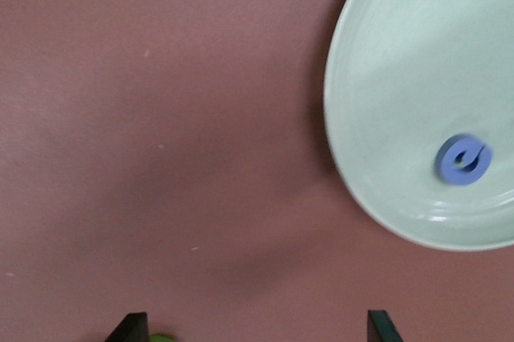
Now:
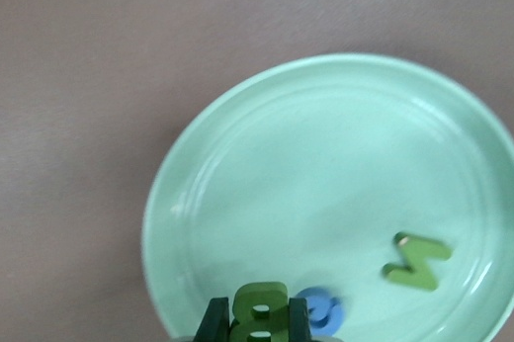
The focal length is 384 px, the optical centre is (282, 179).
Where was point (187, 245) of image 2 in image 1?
[350, 97]
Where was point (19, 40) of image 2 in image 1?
out of view
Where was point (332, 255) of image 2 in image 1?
[481, 99]
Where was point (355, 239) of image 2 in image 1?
[503, 81]
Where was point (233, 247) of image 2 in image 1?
[391, 98]
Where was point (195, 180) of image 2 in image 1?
[362, 26]
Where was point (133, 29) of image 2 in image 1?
out of view
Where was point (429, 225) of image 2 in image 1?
out of view
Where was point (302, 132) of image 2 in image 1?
out of view
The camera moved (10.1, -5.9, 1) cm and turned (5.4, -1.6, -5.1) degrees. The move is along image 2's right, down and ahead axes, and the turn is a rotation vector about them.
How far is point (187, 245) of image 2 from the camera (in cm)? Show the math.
Same point in image 1: (350, 97)
Lens distortion: small
Corrected for the turn = (350, 97) rotated by (-5.4, 1.6, 5.1) degrees = (365, 141)
Disparity in x = 365 − 187 = 178 px
Pixels from centre = 365 − 282 = 83 px
Depth = (focal length × move right − pixels from centre × move ahead) ÷ disparity = (384 × 10.1 − 83 × 1) ÷ 178 = (3878.4 − 83) ÷ 178 = 3795.4 ÷ 178 = 21.3 cm
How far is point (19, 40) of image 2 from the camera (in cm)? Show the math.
Same point in image 1: out of view, so can't triangulate
Estimated depth ≈ 18.9 cm
